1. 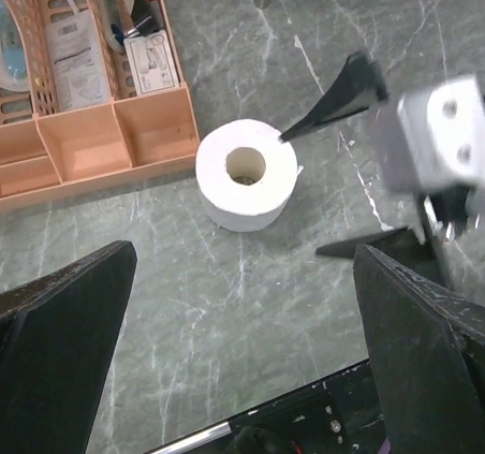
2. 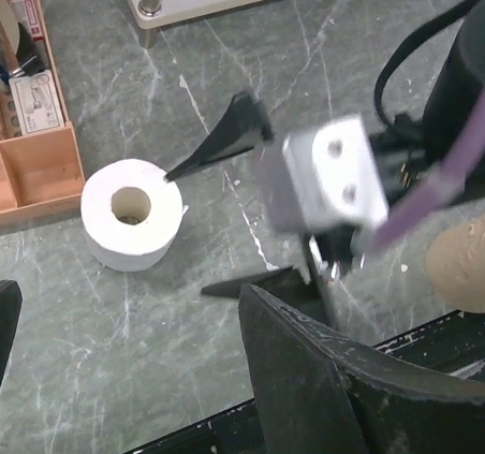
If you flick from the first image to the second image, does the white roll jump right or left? left
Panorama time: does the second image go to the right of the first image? yes
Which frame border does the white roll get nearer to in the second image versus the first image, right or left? left
